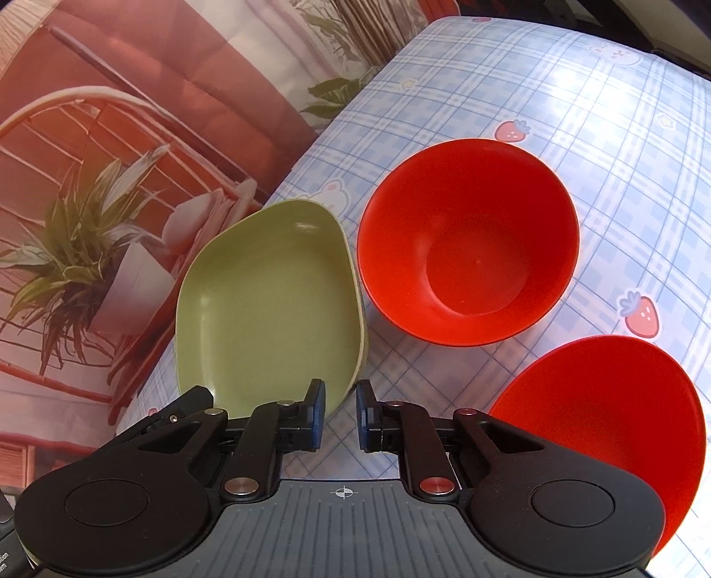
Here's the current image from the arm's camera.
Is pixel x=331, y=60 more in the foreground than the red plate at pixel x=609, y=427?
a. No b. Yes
a
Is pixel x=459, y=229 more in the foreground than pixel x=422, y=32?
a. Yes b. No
a
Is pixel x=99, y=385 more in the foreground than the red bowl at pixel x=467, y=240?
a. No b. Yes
a
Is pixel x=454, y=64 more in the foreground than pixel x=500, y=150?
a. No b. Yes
a
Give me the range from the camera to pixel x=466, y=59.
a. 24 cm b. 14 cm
a
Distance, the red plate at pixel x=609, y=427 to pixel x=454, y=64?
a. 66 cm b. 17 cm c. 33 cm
c
